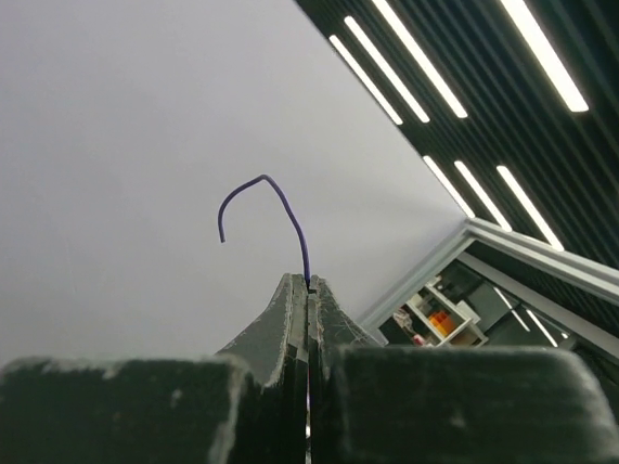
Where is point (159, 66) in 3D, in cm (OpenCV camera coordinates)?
(-23.4, -25.9, 66.6)

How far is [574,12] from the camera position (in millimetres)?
1617

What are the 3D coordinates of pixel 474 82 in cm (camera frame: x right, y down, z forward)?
(92.3, -83.4, 235.6)

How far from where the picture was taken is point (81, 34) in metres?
0.646

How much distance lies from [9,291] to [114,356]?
0.206m

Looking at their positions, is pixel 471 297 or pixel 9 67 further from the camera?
pixel 471 297

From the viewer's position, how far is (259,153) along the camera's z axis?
71.1 cm

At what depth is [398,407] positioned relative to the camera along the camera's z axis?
0.104ft

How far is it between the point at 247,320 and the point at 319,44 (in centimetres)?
48.9

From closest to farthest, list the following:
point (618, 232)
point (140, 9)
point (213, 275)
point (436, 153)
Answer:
point (140, 9)
point (213, 275)
point (618, 232)
point (436, 153)

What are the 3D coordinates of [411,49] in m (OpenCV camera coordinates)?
(0.620, -1.109, 2.565)

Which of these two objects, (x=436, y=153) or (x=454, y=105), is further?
(x=436, y=153)

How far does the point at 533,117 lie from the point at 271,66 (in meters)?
1.935

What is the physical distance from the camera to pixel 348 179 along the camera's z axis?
735mm

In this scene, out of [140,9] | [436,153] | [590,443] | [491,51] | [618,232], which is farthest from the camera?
[436,153]

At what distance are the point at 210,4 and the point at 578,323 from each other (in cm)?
416.5

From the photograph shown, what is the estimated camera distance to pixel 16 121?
666 mm

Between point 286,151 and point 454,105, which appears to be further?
point 454,105

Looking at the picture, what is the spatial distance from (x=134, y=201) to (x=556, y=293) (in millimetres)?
4137

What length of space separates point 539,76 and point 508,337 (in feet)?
9.617

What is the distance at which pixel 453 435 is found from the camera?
3.0cm

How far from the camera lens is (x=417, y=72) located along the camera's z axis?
2871 millimetres

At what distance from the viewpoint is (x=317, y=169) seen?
726 mm
